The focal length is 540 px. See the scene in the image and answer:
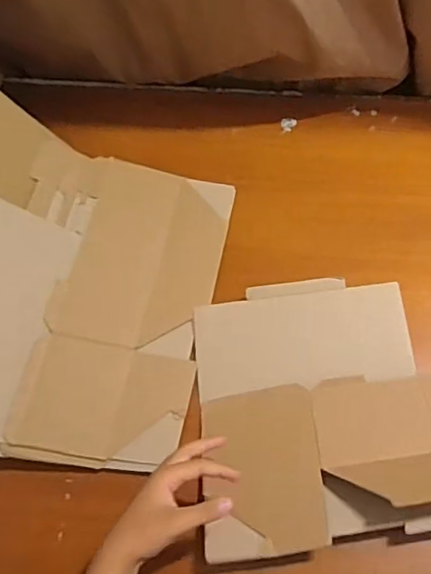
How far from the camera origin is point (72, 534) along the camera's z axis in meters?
0.611

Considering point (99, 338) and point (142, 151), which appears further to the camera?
point (142, 151)

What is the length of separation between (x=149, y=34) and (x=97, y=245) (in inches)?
12.02

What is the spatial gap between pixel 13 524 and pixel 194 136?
1.833 feet

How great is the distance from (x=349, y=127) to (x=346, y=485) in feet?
1.756

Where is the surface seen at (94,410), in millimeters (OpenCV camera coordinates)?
(-133, 144, 647)

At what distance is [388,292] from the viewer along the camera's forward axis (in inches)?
26.07

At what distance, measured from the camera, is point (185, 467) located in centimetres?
51.1

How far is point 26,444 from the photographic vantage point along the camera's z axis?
0.626 metres

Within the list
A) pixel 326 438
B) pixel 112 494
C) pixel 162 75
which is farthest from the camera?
pixel 162 75

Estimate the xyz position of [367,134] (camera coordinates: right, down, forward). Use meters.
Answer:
(0.233, -0.229, 0.800)

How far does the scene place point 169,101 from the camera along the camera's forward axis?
2.899ft

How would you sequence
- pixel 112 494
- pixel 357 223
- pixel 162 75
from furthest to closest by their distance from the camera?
pixel 162 75 > pixel 357 223 > pixel 112 494

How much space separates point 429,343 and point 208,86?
54.4 cm

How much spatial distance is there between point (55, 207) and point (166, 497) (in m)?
0.419

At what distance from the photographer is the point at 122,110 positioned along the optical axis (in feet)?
2.833

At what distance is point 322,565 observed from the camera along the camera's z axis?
0.560 meters

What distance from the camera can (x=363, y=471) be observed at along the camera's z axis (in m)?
0.539

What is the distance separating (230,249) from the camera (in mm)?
740

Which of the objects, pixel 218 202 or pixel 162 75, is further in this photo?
pixel 162 75

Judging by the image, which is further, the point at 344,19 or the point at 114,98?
the point at 114,98

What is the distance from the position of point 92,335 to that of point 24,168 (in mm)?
238

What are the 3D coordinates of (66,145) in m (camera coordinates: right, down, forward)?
(-0.192, -0.189, 0.798)
